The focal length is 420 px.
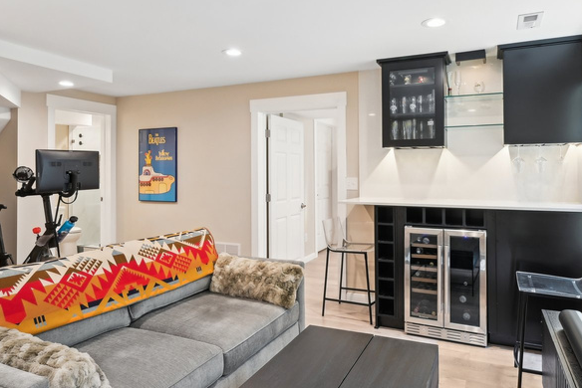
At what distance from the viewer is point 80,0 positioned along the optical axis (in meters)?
2.58

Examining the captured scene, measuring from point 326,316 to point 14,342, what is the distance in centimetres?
287

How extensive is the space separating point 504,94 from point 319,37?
1.68 metres

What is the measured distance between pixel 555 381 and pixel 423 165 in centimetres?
241

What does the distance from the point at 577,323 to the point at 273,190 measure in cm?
367

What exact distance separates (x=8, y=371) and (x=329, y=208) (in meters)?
6.12

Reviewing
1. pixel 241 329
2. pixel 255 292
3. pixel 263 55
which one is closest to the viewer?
pixel 241 329

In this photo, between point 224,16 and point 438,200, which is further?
point 438,200

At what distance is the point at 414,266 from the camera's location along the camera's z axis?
11.7ft

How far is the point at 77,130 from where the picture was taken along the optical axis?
7264mm

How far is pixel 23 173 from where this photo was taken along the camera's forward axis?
3549 mm

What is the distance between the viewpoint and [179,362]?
2.00 metres

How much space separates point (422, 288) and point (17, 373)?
2932mm

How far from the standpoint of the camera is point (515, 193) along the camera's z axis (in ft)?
12.4

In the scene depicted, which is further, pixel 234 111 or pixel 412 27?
pixel 234 111

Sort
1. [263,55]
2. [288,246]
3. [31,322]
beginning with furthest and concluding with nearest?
[288,246] → [263,55] → [31,322]

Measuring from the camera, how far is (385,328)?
12.3 ft

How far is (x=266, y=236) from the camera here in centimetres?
515

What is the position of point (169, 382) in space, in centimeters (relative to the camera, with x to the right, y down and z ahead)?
(-52, 81, 187)

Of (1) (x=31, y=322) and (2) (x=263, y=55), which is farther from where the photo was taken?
(2) (x=263, y=55)

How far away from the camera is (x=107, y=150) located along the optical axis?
589 cm

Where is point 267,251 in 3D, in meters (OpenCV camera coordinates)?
(-0.27, 0.68, 5.13)

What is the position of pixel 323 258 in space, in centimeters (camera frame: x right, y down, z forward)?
(52, 99, 665)
